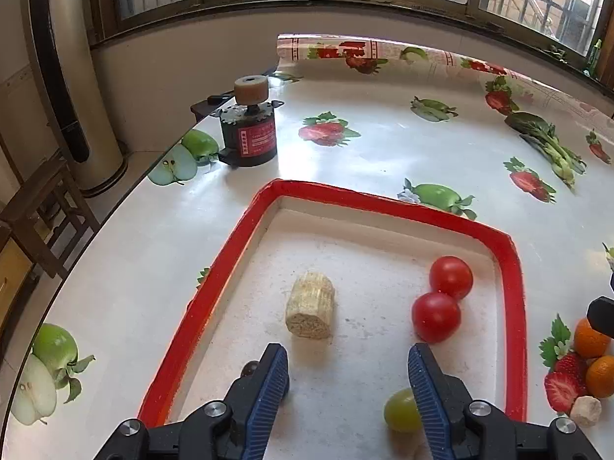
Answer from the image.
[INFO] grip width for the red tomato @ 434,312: 3 cm
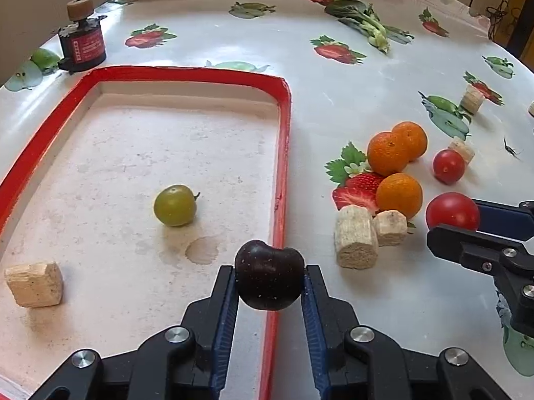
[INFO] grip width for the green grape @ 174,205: 3 cm
